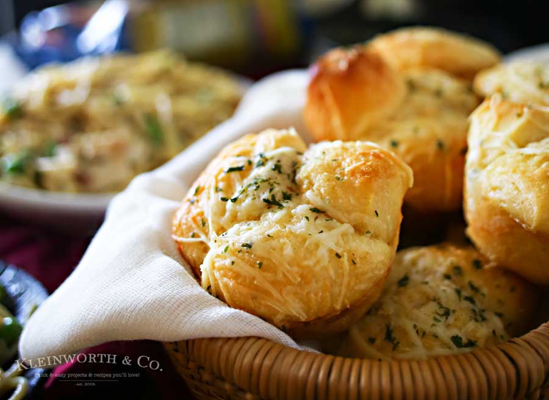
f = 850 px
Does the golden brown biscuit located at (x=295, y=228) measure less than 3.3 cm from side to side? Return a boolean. false
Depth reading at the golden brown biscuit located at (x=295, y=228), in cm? approx. 27.6 cm
